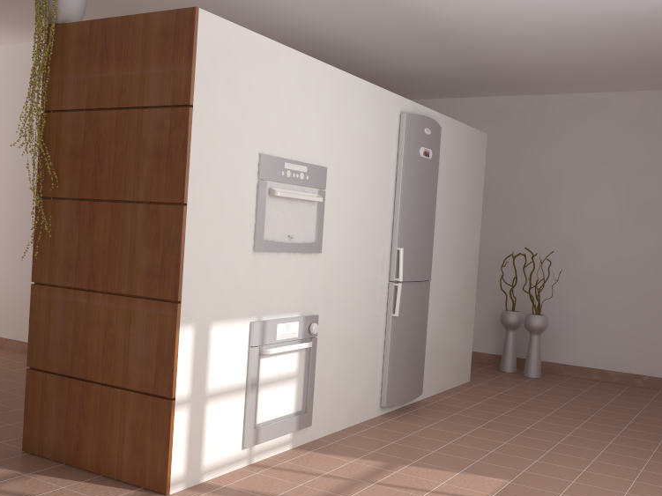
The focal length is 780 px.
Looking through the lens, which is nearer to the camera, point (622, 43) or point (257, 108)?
point (257, 108)

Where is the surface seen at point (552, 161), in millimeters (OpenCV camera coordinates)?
(1980, -774, 7128)

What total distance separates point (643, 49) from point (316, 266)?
293 cm

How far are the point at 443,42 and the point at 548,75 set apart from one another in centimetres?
129

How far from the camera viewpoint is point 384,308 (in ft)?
16.0

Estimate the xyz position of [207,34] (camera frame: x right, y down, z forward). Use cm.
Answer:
(-51, -88, 321)

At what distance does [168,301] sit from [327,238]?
1214 millimetres

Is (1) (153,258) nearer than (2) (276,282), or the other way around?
(1) (153,258)

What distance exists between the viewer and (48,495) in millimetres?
3067

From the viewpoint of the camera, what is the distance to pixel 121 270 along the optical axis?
3316 mm

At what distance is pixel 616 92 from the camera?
688 centimetres

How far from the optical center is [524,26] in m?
5.00

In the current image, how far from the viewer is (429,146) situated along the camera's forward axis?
5.16 m

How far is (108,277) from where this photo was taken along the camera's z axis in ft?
11.0

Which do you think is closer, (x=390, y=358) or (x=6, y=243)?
(x=390, y=358)

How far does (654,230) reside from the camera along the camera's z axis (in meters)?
6.71

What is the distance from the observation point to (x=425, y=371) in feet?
18.2

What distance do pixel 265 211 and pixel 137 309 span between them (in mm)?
773

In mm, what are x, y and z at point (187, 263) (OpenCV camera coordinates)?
(-592, 65, 3193)

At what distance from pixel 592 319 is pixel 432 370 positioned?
2.03 metres

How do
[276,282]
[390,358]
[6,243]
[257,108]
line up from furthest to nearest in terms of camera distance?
[6,243]
[390,358]
[276,282]
[257,108]

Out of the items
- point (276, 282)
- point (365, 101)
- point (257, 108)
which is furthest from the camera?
point (365, 101)

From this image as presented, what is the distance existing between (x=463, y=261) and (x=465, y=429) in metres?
1.67
